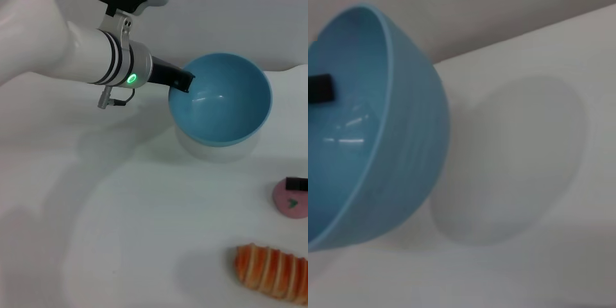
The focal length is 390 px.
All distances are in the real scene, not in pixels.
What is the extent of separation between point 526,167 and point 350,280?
0.656 ft

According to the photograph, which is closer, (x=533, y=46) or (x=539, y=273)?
(x=539, y=273)

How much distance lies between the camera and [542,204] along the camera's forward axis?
0.922ft

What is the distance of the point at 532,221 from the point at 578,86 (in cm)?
11.7

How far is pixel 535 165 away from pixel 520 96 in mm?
77

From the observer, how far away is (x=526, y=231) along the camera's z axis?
0.915 ft

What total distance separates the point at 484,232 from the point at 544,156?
0.250ft

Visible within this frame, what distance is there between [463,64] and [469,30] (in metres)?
0.047

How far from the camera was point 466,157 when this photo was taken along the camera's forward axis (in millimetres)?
356

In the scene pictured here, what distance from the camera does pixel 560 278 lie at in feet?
0.812

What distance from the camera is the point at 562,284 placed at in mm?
245

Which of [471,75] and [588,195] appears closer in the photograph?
[588,195]

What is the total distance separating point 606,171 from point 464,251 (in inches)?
4.92

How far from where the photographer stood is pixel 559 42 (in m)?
0.351

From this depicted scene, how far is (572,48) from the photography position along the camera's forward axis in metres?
0.337

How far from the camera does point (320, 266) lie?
16.18 inches

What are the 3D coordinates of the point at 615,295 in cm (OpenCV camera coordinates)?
(8.8, 8.1, 22.0)

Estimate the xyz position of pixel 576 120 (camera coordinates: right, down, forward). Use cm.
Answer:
(8.9, -2.6, 29.7)

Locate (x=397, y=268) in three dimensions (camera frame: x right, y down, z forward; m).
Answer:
(-0.056, 0.100, 0.342)

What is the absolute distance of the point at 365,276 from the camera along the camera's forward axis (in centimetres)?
36.2

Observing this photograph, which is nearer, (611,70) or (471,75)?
(611,70)
